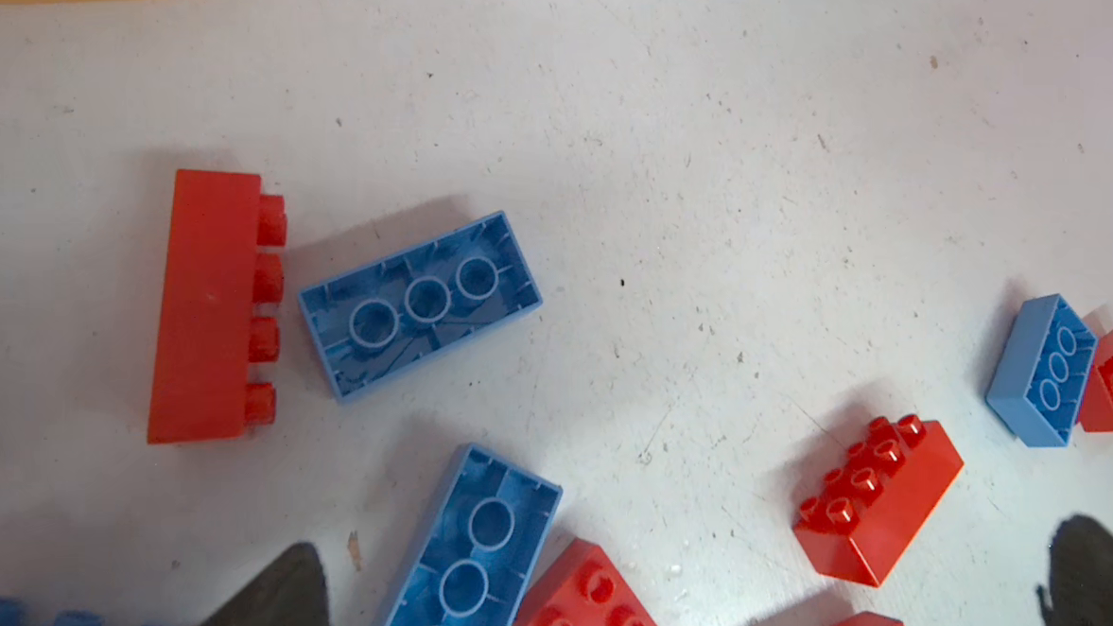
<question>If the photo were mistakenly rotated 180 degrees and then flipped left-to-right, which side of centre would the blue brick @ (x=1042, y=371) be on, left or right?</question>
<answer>right</answer>
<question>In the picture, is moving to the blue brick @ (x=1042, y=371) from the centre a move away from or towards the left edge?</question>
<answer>away from</answer>
